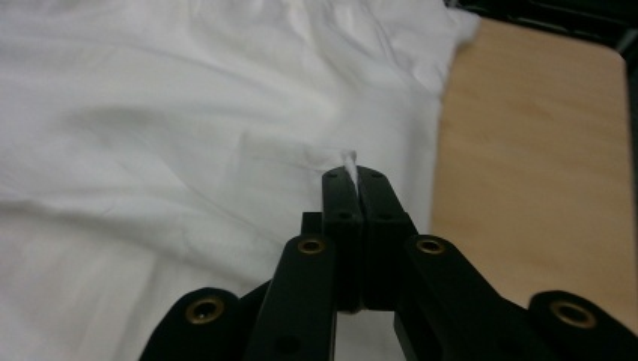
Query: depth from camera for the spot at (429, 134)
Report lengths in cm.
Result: 27.4 centimeters
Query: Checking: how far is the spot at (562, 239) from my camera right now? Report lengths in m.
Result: 0.211 meters
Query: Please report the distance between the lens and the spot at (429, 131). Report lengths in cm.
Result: 27.7 centimeters
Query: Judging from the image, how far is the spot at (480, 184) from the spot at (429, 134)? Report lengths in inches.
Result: 2.3 inches
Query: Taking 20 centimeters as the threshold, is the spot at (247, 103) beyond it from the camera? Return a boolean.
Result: true
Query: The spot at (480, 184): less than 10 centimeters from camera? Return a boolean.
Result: false
